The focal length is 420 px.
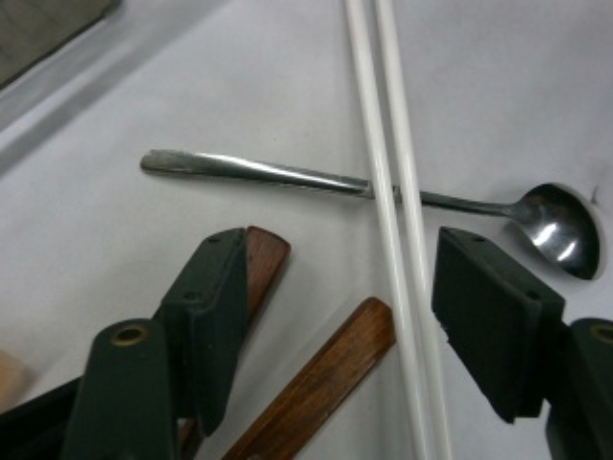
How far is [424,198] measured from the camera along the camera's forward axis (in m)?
0.152

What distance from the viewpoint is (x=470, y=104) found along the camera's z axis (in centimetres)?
17.9

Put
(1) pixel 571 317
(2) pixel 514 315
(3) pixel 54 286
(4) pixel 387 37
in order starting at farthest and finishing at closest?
(4) pixel 387 37
(1) pixel 571 317
(3) pixel 54 286
(2) pixel 514 315

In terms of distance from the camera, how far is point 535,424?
5.32 inches

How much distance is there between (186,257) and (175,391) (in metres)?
0.081

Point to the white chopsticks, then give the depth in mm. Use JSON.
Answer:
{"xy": [384, 192], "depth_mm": 154}

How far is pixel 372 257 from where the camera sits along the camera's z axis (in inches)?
5.90

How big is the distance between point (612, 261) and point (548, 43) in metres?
0.108

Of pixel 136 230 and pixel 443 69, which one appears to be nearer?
pixel 136 230

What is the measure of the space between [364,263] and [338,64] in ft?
0.282

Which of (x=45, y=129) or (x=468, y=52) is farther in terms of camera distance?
(x=468, y=52)

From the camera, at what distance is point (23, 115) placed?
0.145m

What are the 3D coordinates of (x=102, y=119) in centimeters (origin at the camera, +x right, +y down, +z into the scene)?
(-7.4, -4.0, 15.0)

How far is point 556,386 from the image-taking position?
69 millimetres

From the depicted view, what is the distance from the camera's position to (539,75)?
19.1 centimetres

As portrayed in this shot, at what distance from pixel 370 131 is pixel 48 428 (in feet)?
0.461

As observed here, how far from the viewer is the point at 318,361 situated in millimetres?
126

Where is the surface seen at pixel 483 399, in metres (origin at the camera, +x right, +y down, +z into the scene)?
(0.060, 0.057, 0.140)
